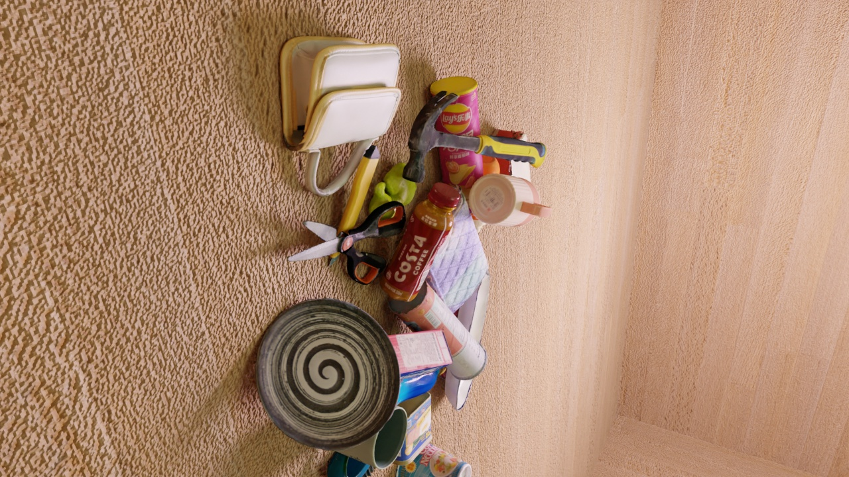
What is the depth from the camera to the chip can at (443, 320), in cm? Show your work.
Edges: (412, 299), (477, 375)
Real size across the view ≈ 16.1 cm
Size in the image = √((477 - 412)² + (375 - 299)²) = 100 px
Focal length ≈ 610 px
Depth = focal length × real size / size in the image = 610 × 16.1 / 100 = 98.2 cm
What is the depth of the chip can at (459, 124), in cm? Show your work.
Edges: (457, 76), (465, 193)
Real size across the view ≈ 18.6 cm
Size in the image = √((465 - 457)² + (193 - 76)²) = 117 px
Depth = focal length × real size / size in the image = 610 × 18.6 / 117 = 97.0 cm
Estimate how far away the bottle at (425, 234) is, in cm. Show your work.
Edges: (449, 185), (392, 298)
Real size across the view ≈ 17.7 cm
Size in the image = √((449 - 392)² + (298 - 185)²) = 127 px
Depth = focal length × real size / size in the image = 610 × 17.7 / 127 = 85.0 cm
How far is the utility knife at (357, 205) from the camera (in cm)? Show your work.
Edges: (374, 145), (334, 262)
Real size across the view ≈ 15.4 cm
Size in the image = √((374 - 334)² + (262 - 145)²) = 124 px
Depth = focal length × real size / size in the image = 610 × 15.4 / 124 = 75.8 cm
